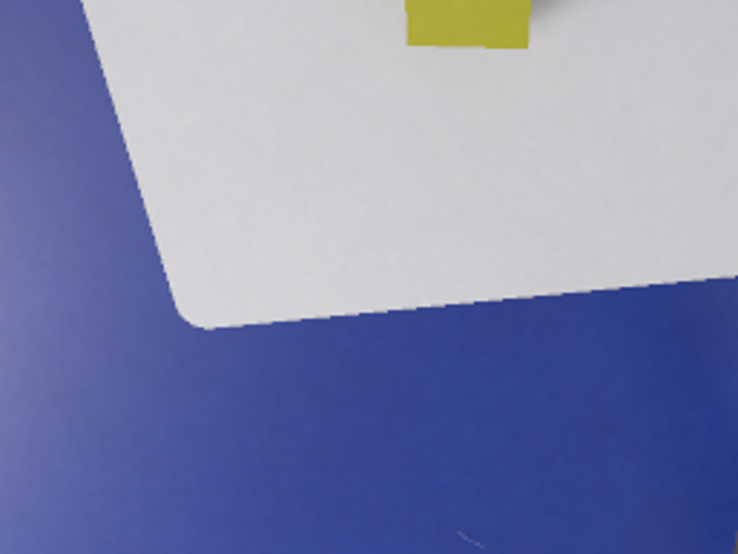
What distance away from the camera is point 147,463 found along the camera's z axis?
548 millimetres

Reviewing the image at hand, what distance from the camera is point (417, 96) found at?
1.454 feet

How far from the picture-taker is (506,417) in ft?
1.687

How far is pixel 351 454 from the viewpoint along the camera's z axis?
0.533 metres

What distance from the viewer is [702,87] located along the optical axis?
1.409 feet

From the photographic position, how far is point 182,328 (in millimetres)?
509

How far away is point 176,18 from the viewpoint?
0.439m
